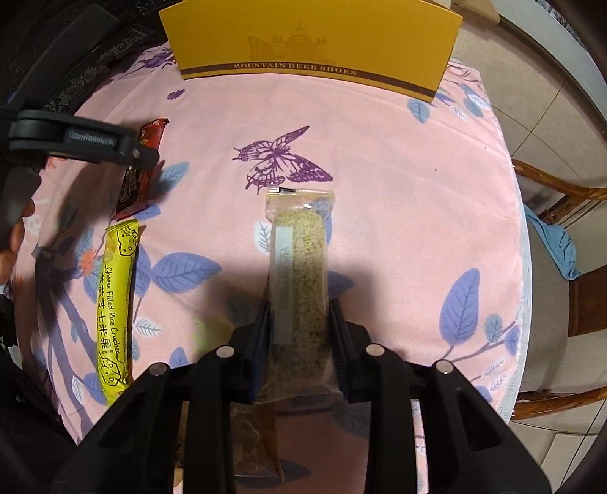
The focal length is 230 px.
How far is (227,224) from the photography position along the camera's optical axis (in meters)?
0.150

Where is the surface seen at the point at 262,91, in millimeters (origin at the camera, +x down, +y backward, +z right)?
(-168, -206, -41)

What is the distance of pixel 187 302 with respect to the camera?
0.433 feet

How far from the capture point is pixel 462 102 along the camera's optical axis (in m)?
0.205

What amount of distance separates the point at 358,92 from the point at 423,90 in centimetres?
7.6

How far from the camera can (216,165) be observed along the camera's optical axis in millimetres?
170

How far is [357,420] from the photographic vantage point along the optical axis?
0.105 meters

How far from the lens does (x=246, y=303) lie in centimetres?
13.2

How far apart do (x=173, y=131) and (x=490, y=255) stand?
12.06 inches

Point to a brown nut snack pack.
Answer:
(254, 441)

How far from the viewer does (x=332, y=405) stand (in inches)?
4.31

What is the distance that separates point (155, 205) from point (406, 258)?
0.621 ft

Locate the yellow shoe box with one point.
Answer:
(311, 42)

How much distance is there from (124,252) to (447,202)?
0.781 ft

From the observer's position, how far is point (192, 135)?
0.609 feet

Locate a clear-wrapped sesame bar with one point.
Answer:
[298, 274]

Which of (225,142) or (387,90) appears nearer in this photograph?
(225,142)

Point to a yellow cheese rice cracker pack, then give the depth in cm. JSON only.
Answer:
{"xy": [116, 300], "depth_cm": 11.4}

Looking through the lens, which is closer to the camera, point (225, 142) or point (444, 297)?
point (444, 297)

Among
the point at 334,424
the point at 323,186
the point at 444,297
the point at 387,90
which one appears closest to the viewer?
the point at 334,424

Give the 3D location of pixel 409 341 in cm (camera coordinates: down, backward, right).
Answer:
(5.4, -12.0, 6.4)
